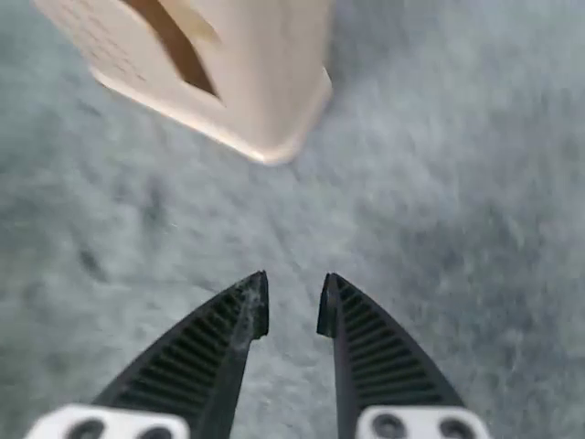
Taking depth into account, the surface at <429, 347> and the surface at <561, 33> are 21 centimetres apart.
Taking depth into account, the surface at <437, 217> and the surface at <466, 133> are 5 centimetres apart.
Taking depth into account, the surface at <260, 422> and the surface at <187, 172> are 14 centimetres apart.
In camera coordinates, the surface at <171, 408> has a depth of 8 centimetres.
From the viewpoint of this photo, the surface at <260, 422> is 21 centimetres away.
